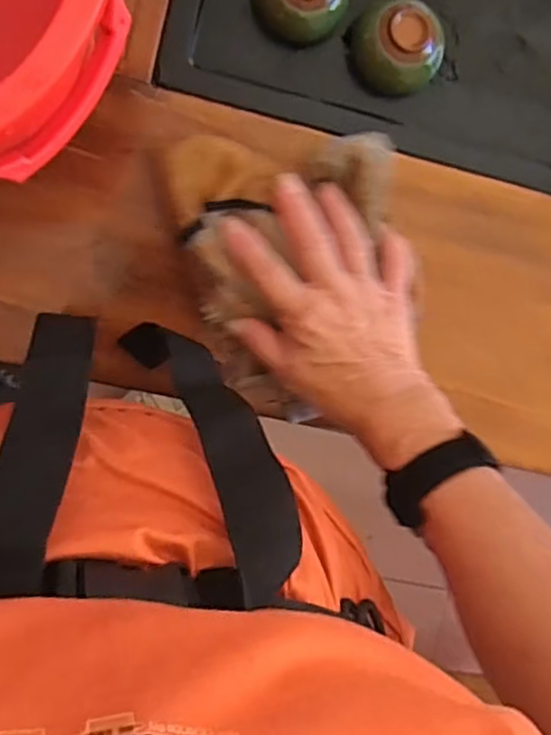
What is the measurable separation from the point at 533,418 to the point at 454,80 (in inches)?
9.98

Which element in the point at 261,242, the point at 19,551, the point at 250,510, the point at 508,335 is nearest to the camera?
the point at 19,551

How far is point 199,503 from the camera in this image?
306mm

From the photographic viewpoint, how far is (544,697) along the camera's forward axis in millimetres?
311

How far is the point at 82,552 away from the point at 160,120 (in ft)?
0.99

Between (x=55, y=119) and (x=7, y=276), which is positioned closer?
(x=55, y=119)

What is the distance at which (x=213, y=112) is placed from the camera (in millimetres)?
462

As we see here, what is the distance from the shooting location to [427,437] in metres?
0.40

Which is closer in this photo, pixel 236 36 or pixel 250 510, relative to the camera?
pixel 250 510

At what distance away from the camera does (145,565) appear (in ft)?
0.90

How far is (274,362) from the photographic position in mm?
460

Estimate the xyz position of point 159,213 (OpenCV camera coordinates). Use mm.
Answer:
(-77, -102, 456)

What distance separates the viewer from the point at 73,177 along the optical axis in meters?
0.45

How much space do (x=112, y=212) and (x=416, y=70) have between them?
0.23 m

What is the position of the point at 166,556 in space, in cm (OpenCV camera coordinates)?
(-4.3, 7.3, 27.6)

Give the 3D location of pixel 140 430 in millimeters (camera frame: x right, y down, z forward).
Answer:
(-66, 30, 340)

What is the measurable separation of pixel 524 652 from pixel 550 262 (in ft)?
0.97

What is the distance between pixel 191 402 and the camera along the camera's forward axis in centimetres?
35.4

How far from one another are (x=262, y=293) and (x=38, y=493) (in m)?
0.22

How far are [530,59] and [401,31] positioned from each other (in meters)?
0.12

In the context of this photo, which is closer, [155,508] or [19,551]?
[19,551]

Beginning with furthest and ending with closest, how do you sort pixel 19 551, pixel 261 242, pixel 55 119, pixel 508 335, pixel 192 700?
1. pixel 508 335
2. pixel 261 242
3. pixel 55 119
4. pixel 19 551
5. pixel 192 700

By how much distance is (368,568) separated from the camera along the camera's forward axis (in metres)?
0.38
